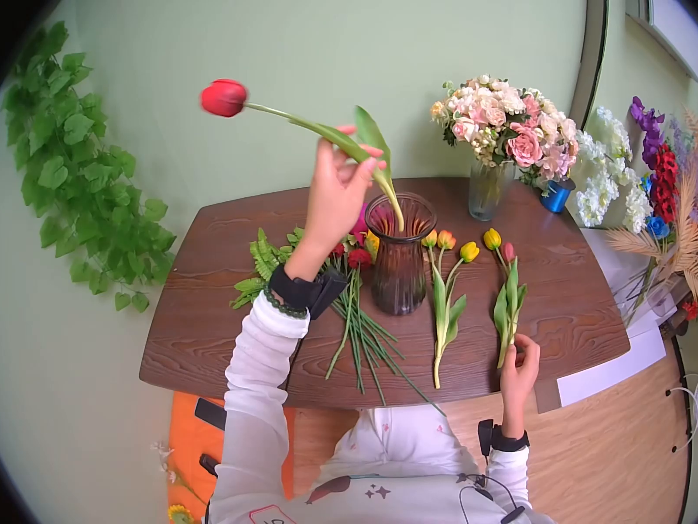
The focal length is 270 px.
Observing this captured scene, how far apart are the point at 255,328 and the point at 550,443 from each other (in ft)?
4.376

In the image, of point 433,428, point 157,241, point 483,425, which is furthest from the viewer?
point 157,241

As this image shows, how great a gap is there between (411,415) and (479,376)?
0.175 m

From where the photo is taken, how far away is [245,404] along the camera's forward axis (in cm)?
26.6

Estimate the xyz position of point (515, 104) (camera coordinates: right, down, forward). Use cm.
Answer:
(26.5, -26.4, 31.9)

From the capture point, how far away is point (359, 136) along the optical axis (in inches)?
12.62

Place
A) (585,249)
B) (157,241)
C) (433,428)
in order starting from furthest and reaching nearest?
(157,241) → (585,249) → (433,428)

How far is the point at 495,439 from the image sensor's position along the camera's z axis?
1.093 ft

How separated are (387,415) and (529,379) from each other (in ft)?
0.972

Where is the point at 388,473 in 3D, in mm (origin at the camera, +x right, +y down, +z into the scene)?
(67, 393, 381)

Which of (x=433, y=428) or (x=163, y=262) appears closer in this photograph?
(x=433, y=428)

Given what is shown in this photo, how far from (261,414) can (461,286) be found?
429mm

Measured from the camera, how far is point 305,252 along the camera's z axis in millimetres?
278

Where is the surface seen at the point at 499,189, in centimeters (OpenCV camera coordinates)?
(33.7, -16.9, 52.0)

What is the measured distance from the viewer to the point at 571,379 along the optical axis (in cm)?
70.8

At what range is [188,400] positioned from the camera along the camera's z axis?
0.752m

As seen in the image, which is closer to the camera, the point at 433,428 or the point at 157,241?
the point at 433,428

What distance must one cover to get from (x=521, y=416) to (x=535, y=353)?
0.109 meters

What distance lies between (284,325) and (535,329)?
0.458 metres

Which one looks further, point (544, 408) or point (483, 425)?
point (544, 408)

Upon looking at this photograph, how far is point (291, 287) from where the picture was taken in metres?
0.295

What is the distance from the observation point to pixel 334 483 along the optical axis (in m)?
0.239

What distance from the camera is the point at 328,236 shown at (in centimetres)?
27.6
